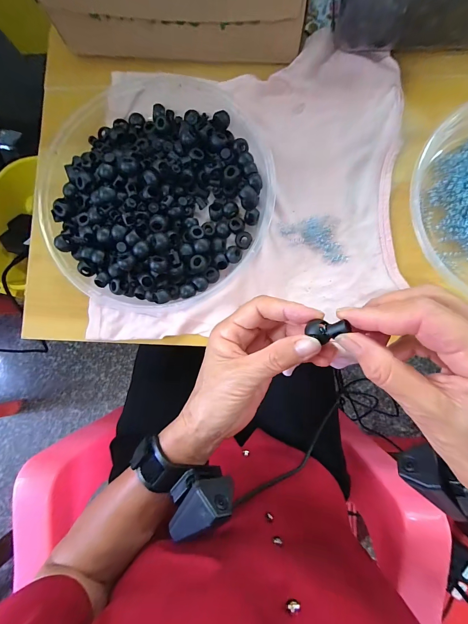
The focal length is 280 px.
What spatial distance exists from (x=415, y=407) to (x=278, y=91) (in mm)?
334

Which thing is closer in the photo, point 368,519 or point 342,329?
point 342,329

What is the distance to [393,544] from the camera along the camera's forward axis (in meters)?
0.320

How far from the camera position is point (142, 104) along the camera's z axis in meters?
0.318

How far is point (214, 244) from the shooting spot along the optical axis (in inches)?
11.44

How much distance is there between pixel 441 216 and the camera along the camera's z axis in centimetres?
28.7

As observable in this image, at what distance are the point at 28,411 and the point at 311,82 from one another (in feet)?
3.382

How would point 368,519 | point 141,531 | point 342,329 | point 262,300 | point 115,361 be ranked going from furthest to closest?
point 115,361, point 368,519, point 141,531, point 262,300, point 342,329

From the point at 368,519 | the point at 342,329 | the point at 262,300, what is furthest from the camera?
the point at 368,519

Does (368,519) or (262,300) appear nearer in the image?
(262,300)

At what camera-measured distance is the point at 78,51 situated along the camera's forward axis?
327 millimetres

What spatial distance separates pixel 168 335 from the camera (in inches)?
11.77

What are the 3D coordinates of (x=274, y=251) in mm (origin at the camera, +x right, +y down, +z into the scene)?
(43, -63, 299)

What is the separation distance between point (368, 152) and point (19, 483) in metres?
0.544

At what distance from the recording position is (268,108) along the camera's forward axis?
1.010 ft

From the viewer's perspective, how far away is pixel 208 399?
21.5 centimetres

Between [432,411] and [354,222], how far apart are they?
206mm

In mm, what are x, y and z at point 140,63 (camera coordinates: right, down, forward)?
(-119, -317, 362)

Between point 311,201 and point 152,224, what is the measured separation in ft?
0.546

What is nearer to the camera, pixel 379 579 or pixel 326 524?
pixel 379 579

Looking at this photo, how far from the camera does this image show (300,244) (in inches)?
11.78

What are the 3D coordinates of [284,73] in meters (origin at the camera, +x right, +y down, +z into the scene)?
(0.055, -0.259, 0.308)
